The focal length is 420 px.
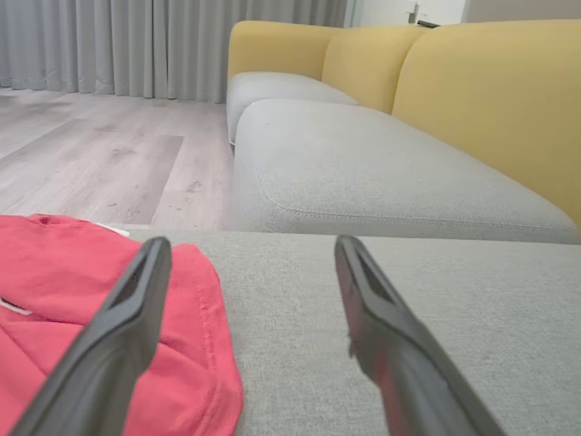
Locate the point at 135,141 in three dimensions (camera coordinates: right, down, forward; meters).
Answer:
(-0.814, -0.401, 2.132)

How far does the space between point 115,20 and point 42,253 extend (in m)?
3.573

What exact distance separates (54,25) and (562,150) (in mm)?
3598

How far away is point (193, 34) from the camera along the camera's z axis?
334.7 cm

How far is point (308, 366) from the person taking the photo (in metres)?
0.261

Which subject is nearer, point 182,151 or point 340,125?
point 340,125

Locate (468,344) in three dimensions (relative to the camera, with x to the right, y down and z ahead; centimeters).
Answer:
(12.2, 8.8, 30.0)

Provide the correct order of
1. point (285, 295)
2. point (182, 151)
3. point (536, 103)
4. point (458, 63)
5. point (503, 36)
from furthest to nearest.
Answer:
point (182, 151) → point (458, 63) → point (503, 36) → point (536, 103) → point (285, 295)

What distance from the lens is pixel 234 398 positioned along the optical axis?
0.223 meters

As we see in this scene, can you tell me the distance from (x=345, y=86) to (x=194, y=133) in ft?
2.972

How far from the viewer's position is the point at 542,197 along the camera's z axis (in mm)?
899

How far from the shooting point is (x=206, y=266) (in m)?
0.290

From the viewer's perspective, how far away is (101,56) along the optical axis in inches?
129.47

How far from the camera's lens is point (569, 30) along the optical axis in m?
0.922

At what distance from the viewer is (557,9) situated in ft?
4.303

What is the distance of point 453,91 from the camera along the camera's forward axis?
1.282 m

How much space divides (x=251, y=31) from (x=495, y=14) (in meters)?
1.553

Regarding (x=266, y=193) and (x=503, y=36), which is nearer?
(x=266, y=193)

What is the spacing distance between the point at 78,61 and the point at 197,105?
3.526ft

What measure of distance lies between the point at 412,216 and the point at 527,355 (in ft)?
1.274

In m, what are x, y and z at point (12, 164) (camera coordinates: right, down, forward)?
(-1.140, -0.218, 1.604)

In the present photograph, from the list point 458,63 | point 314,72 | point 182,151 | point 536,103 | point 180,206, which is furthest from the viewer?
point 314,72
